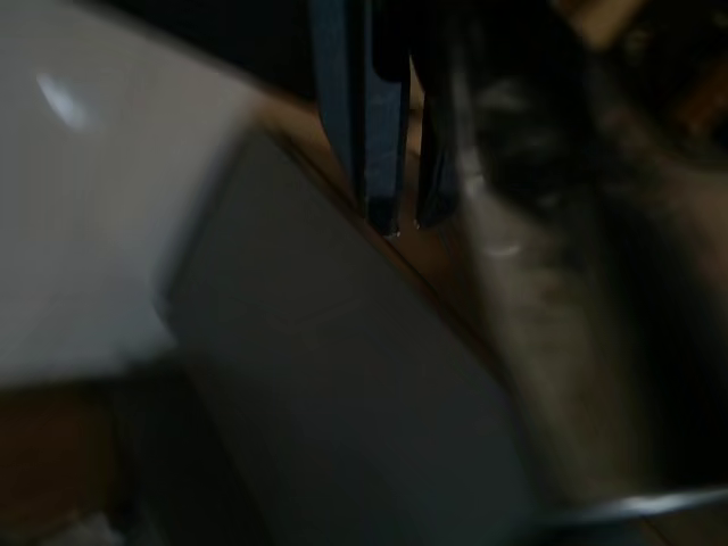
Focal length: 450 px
From the lens, point 102,265 is about 83.6 centimetres away.
From the lens, point 140,460 is about 92.0 centimetres away.
From the lens, point 125,505 is about 89.6 centimetres away.
From the lens, point 371,143 is about 7.5 centimetres away.
From the lens, point 10,344 is about 82.4 centimetres away.
